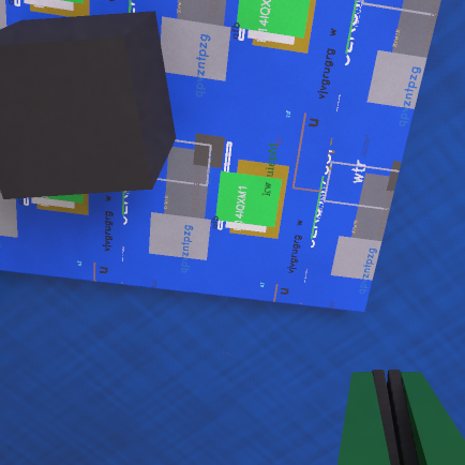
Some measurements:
> How far off are the gripper fingertips from the block, in cm? No need to be exact. Don't use digits.
ten centimetres
> Is the fingertip distance to the book shorter than 5.5 centimetres? Reply YES or NO.
NO
> How much should the hand move in the plane normal to the approach direction to point right at the spot at (300, 454), in cm? No need to be exact. Don't use digits.
two centimetres to the left, then fourteen centimetres down
